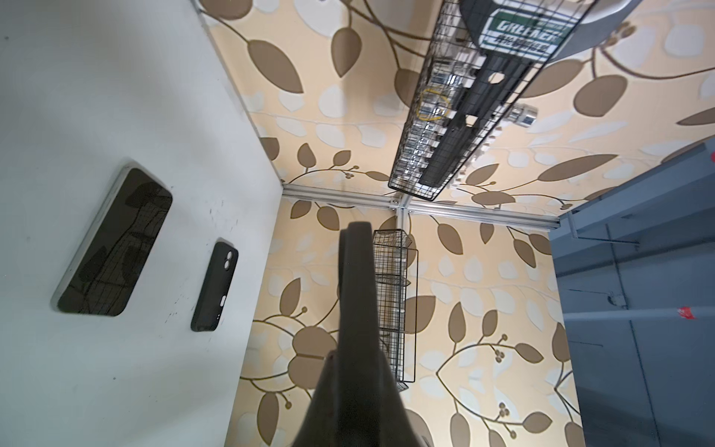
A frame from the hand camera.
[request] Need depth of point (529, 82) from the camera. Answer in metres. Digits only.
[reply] 0.23
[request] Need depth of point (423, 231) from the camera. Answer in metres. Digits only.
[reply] 0.85
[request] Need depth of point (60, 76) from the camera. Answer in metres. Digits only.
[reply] 0.21
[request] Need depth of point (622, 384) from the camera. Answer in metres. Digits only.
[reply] 2.32
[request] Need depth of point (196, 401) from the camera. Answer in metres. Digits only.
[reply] 0.46
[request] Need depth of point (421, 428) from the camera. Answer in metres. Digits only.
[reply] 0.66
